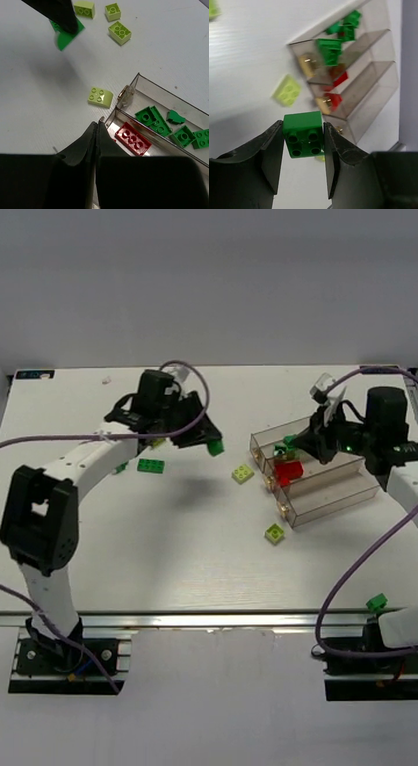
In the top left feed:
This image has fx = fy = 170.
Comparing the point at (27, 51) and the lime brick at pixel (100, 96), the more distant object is the point at (27, 51).
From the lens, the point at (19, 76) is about 15.4 inches away.
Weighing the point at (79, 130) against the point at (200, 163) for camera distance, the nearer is the point at (200, 163).
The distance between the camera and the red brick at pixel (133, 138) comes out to 12.8 inches.
